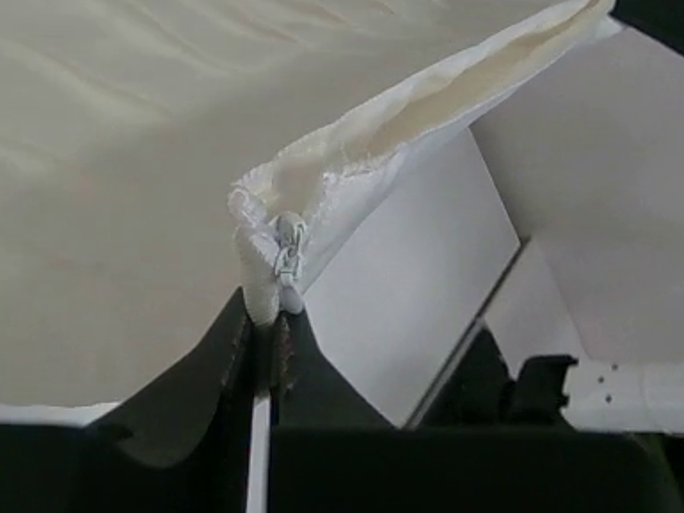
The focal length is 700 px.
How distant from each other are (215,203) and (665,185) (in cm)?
56.6

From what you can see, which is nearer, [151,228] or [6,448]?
[6,448]

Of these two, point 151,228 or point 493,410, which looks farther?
point 493,410

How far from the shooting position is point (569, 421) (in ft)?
2.336

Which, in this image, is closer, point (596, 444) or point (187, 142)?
point (596, 444)

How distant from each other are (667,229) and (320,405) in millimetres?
906

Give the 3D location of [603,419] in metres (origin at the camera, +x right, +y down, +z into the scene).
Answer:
(0.248, 0.155, 0.690)

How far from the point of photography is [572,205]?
3.079ft

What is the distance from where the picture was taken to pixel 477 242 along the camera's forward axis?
2.966 ft

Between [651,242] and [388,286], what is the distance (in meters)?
0.380

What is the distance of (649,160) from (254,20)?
504mm

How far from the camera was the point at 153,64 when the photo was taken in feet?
1.889

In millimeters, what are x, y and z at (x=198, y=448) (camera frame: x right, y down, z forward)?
(-14, 18, 66)

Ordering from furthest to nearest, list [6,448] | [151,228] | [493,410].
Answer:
[493,410] → [151,228] → [6,448]

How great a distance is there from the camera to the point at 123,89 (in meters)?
0.554

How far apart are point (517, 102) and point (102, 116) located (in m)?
0.549

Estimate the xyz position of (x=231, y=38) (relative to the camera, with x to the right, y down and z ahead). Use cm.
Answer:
(-10.3, -20.4, 63.6)

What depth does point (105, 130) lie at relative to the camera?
54.0 centimetres

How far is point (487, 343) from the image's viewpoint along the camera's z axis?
882 mm

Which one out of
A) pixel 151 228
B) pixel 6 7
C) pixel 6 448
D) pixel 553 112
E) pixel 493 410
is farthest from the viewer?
pixel 553 112

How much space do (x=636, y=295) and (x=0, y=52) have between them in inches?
32.87

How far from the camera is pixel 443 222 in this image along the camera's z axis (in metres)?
0.855

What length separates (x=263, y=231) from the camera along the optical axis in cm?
14.1
